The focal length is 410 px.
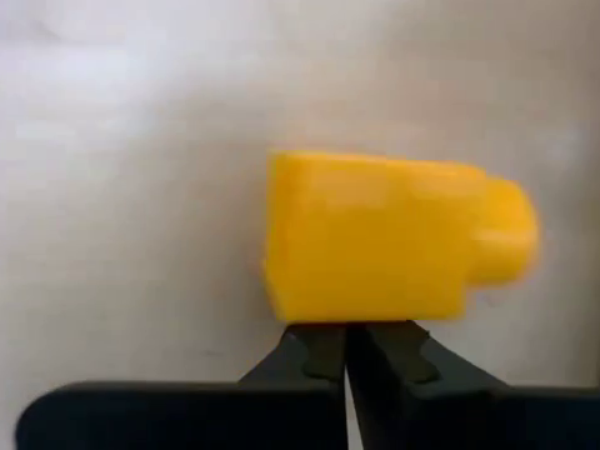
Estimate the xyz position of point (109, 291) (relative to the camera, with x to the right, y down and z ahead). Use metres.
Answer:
(-0.045, 0.016, 0.096)

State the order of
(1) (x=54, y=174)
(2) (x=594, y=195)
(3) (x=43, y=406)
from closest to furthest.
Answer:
(3) (x=43, y=406), (1) (x=54, y=174), (2) (x=594, y=195)

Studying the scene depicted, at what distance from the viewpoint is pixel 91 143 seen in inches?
3.50

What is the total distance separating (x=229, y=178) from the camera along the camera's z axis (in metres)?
0.095

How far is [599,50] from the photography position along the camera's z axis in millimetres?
104

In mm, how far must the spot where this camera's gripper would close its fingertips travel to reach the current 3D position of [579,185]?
73

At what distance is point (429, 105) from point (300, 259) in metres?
0.052

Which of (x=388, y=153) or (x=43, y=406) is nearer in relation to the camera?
(x=43, y=406)

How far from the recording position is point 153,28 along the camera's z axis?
3.39 inches

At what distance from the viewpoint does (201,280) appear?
9.9cm

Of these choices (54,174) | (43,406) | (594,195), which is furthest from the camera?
(594,195)

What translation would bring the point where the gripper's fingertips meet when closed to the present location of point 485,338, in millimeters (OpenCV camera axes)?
(42, 14, 9)

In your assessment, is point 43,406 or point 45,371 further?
point 45,371

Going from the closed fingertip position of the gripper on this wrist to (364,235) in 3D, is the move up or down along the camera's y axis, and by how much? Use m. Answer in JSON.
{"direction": "up", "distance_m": 0.017}

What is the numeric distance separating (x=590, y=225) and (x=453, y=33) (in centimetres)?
6.9

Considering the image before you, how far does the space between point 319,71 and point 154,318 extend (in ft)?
0.233

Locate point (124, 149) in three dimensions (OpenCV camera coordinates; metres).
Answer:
(-0.039, -0.017, 0.090)

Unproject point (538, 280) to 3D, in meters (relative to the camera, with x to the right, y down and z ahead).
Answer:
(0.070, 0.016, 0.116)

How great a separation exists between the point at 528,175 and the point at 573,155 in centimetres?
1.4

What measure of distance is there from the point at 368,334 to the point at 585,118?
0.285 feet

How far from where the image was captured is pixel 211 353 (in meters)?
0.104

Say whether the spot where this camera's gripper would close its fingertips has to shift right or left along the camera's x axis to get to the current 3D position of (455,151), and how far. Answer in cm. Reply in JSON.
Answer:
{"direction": "right", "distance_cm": 2.7}

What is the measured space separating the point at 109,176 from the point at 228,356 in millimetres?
53

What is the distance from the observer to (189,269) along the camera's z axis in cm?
9.8

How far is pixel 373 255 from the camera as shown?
0.265 ft

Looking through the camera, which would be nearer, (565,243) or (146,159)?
(146,159)

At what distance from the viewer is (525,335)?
0.120 meters
